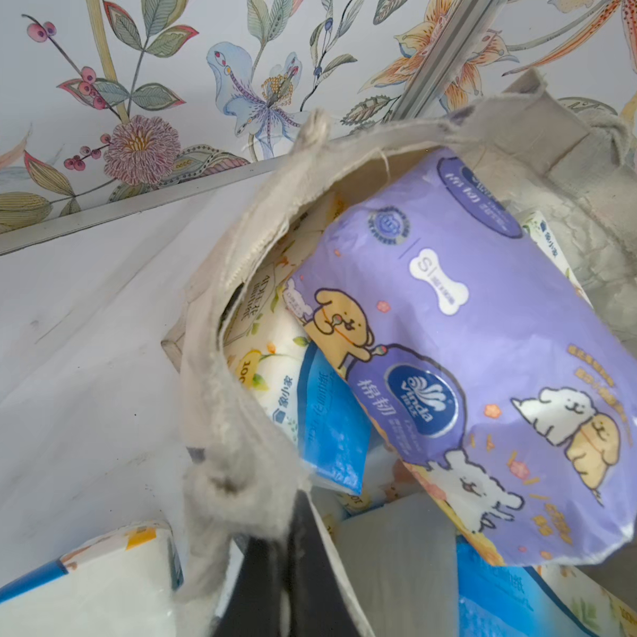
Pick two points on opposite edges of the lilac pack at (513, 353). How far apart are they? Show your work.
Real span ≈ 9.2 cm
Edge pixels: (397, 450), (580, 298)
Apparent span = √((580 - 397)² + (450 - 298)²) = 238 px
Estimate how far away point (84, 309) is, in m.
0.347
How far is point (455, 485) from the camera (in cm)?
12.3
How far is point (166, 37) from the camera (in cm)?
32.2
